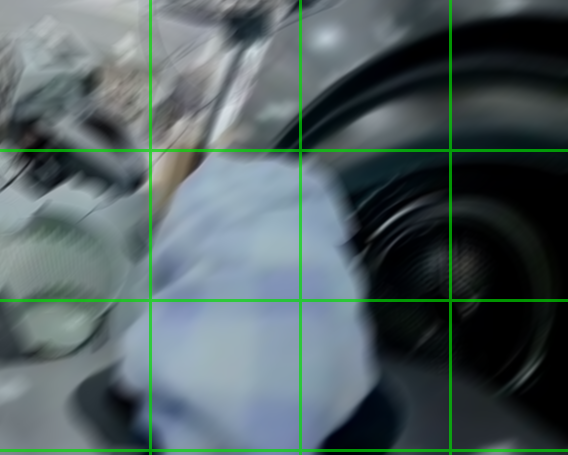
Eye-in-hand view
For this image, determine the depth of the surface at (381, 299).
53.2 centimeters.
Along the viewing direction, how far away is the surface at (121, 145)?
It's 13.0 centimeters away.
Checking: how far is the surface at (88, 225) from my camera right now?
About 31.6 centimeters.
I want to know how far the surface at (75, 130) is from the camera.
It's roughly 9.1 centimeters from the lens.
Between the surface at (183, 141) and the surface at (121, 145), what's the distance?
About 89.6 centimeters apart.
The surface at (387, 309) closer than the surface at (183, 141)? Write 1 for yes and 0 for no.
1
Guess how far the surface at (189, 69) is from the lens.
239.5 centimeters from the camera.
